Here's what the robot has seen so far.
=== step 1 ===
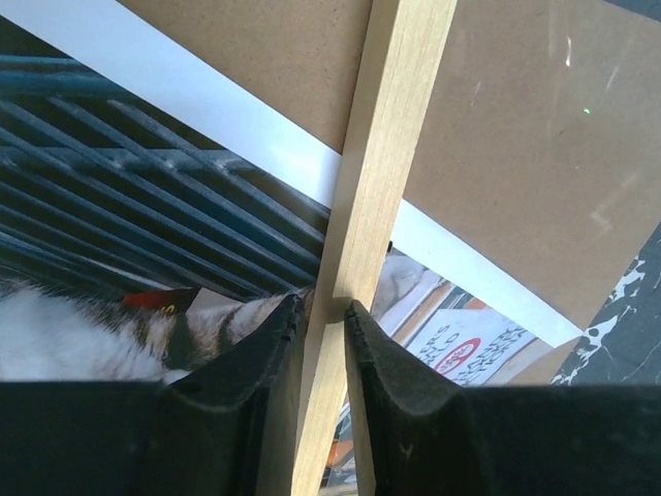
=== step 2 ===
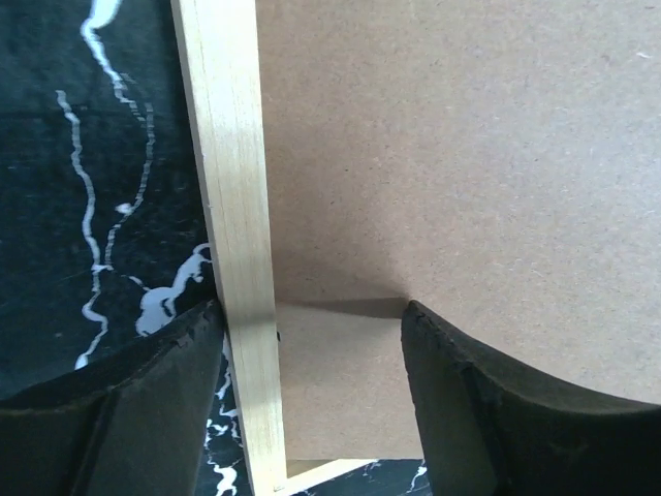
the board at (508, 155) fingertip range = 8 cm
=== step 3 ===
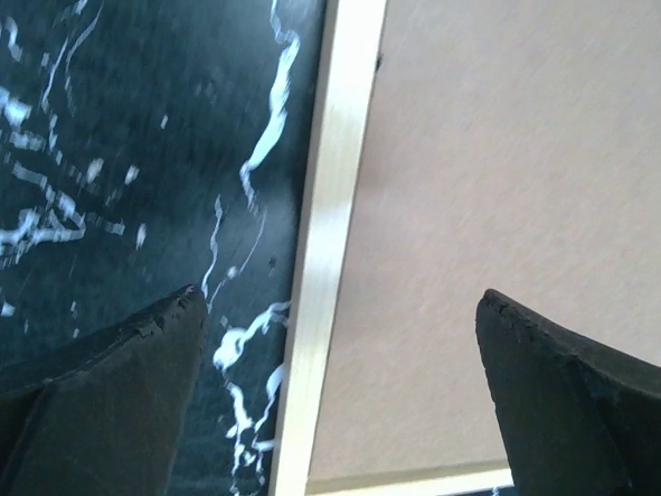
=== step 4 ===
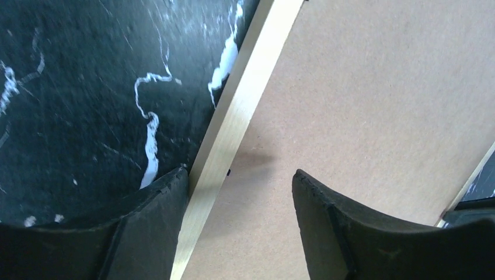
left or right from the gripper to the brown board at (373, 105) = right
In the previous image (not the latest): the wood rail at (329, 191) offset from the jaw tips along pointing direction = 5 cm
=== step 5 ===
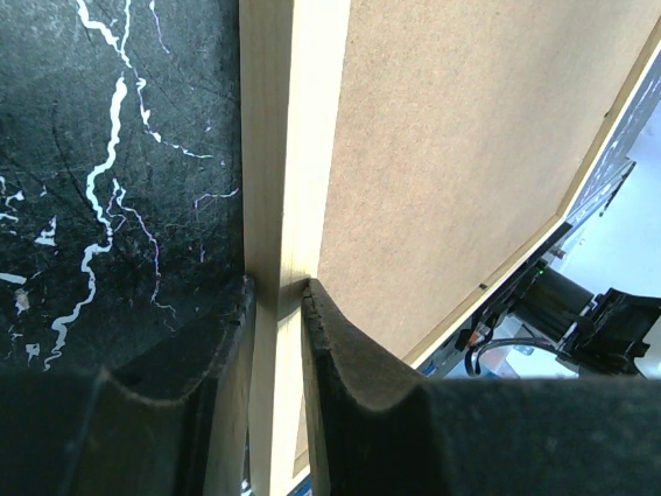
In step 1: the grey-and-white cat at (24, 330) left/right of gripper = left
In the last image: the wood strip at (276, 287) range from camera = 14 cm
